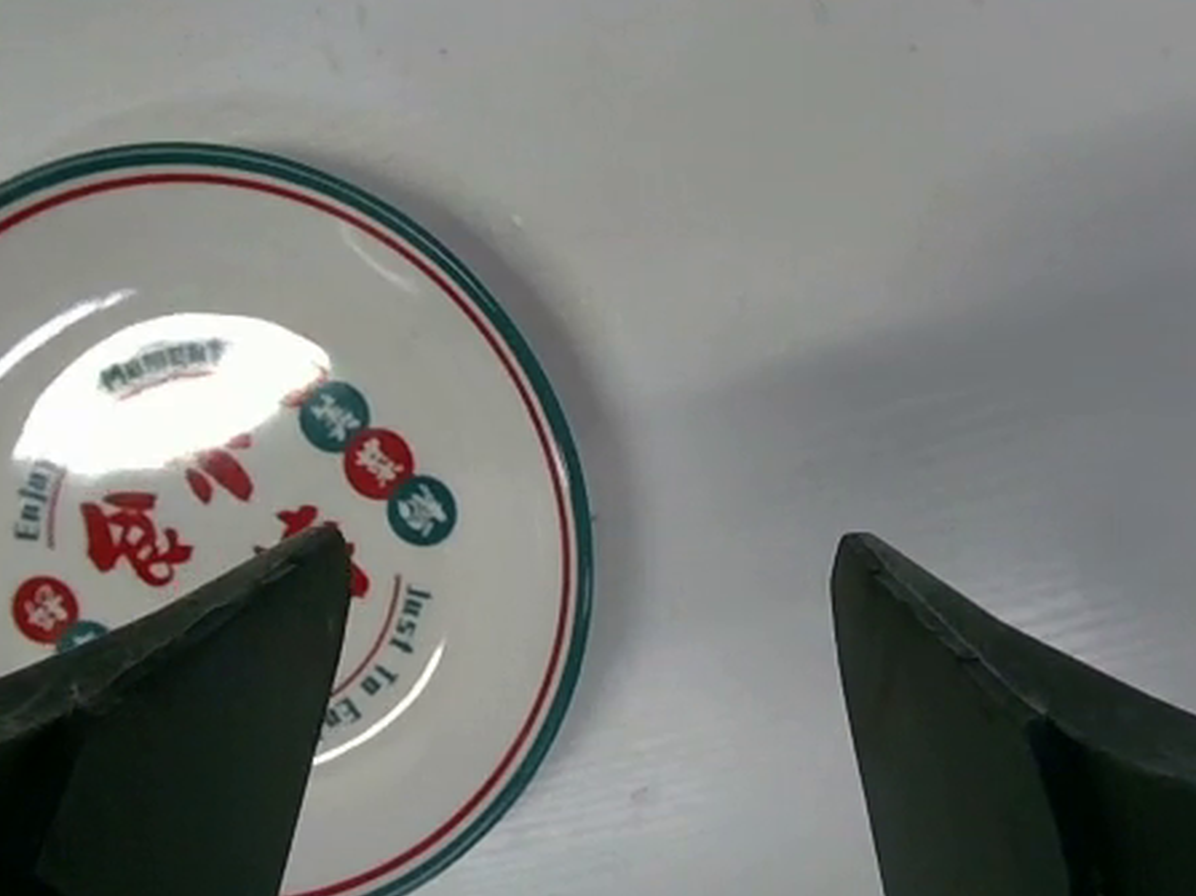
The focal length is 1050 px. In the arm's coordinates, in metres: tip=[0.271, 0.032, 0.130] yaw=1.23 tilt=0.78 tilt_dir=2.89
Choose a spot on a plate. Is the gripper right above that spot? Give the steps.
Plate: pixel (153, 362)
Where the gripper would land: (649, 455)
Gap right in the image ≈ -0.129 m
Gap up in the image ≈ 0.024 m
Image right, in the arm's axes = (cos(yaw), sin(yaw)) = (cos(1.23), sin(1.23)) = (0.334, 0.942)
Image up, in the arm's axes = (-sin(yaw), cos(yaw)) = (-0.942, 0.334)
Move = gap right × image right + gap up × image up = -0.129 × (0.334, 0.942) + 0.024 × (-0.942, 0.334) = (-0.066, -0.114) m
Goal = tip + move = (0.271, 0.032) + (-0.066, -0.114) = (0.205, -0.082) m
Distance to move = √((-0.066)² + (-0.114)²) = 0.132 m
Lined up (within 0.02 m)? 0.132 ≥ 0.02, so no
